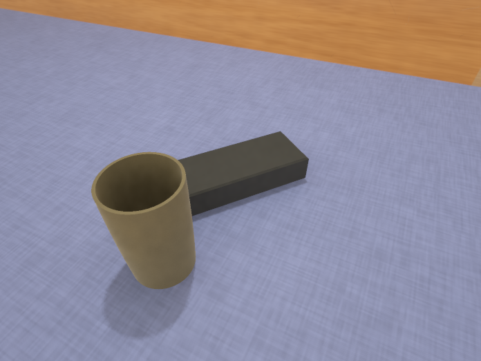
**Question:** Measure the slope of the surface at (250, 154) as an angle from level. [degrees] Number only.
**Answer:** 0

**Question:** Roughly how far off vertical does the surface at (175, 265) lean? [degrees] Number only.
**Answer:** 3

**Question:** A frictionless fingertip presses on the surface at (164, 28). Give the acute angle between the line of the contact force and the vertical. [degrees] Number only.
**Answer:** 90

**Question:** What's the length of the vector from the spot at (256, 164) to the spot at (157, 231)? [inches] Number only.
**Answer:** 5

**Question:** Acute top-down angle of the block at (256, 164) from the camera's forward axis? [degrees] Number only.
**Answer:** 65

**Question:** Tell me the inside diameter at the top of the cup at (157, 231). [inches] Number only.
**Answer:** 2

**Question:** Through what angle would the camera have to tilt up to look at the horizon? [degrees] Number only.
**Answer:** 42

